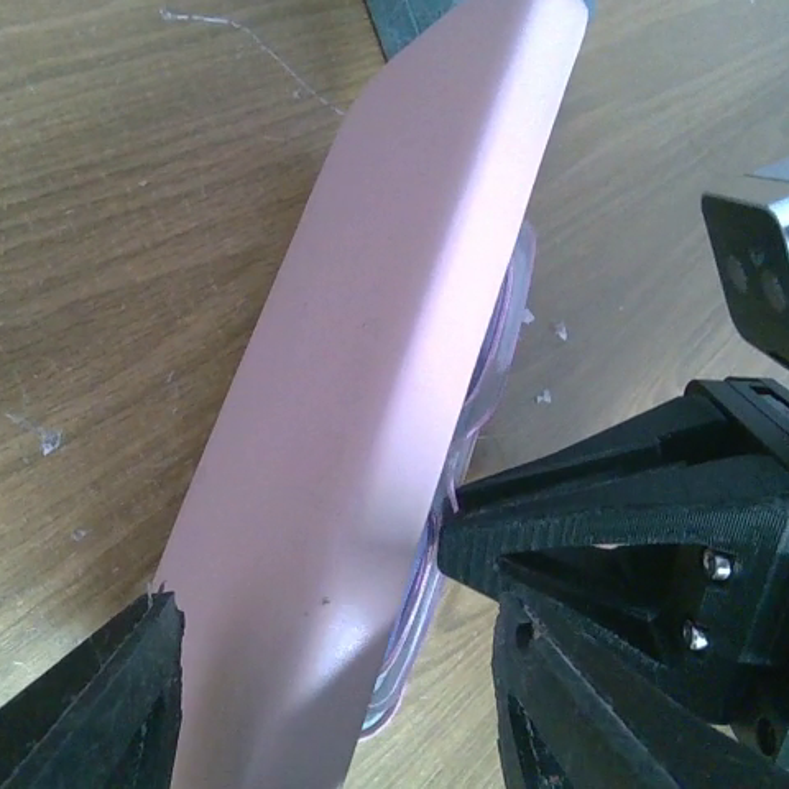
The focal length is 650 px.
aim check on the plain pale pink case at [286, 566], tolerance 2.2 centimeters yes
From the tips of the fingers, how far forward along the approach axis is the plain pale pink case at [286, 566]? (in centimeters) 0.8 centimeters along the approach axis.
